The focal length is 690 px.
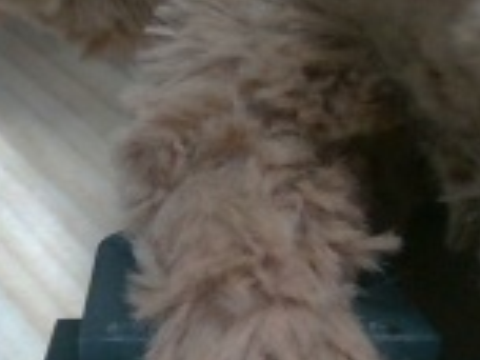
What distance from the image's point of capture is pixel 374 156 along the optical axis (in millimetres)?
98

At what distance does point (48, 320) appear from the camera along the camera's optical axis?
0.408ft

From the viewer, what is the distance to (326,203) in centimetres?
8.8

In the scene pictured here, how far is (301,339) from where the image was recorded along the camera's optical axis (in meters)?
0.073

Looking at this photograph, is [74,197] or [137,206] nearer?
[137,206]

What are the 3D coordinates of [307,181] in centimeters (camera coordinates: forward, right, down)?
(9.0, 0.8, 0.0)

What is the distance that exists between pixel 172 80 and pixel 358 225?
0.033 m

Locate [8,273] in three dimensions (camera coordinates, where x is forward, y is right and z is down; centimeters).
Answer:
(13.2, -4.6, 1.8)

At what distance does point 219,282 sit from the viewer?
0.079 m

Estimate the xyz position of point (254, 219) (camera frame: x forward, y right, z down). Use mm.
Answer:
(84, 2, 5)

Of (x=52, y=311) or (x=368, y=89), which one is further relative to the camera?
(x=52, y=311)

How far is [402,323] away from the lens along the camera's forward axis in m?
0.083

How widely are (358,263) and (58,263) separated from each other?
0.222ft

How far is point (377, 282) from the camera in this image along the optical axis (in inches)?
3.59

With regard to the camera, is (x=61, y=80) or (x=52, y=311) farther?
(x=61, y=80)

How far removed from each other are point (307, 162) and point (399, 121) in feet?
0.052

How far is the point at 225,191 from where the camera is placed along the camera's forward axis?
0.286ft

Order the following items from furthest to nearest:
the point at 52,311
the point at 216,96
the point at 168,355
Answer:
1. the point at 52,311
2. the point at 216,96
3. the point at 168,355

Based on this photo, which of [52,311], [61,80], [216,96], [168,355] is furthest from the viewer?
[61,80]

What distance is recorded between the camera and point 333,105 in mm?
96
